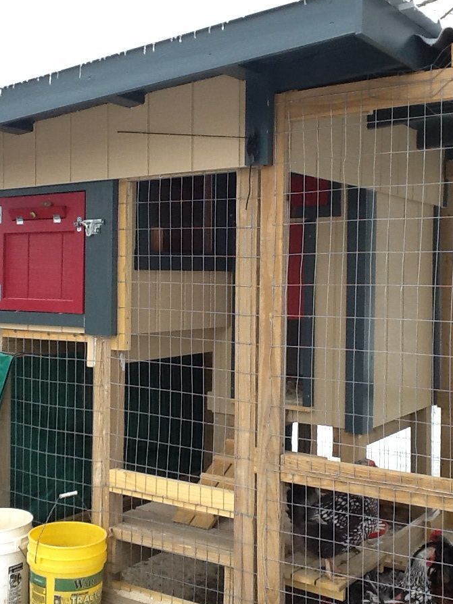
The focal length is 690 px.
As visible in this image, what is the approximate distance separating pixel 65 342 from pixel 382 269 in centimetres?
222

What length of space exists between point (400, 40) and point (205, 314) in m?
2.49

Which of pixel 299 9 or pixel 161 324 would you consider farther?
pixel 161 324

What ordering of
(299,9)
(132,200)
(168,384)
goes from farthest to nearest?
1. (168,384)
2. (132,200)
3. (299,9)

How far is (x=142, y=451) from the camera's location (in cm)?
512

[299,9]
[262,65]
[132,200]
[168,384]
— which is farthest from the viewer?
[168,384]

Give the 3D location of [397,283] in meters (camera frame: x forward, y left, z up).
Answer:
(4.38, -1.08, 0.12)

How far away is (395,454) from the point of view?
13.2ft

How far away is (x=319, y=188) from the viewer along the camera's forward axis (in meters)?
4.10

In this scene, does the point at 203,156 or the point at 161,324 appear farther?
the point at 161,324

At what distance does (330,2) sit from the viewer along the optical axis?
241 centimetres

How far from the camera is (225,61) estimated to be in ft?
8.86

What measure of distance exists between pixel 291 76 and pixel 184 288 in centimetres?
174

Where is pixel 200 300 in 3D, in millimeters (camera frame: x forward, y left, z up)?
(4636, 175, 12)

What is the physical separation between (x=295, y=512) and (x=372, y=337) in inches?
43.9

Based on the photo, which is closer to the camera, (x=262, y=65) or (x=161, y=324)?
(x=262, y=65)

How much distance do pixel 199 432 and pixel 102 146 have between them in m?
2.56

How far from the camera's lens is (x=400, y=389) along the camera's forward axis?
434 cm

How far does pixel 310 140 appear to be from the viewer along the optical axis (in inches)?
138

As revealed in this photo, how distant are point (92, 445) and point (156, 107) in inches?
76.5

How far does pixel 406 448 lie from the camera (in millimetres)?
4969

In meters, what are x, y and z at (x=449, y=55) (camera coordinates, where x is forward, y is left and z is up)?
(2.85, -0.92, 1.02)

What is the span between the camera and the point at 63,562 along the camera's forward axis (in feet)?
11.5
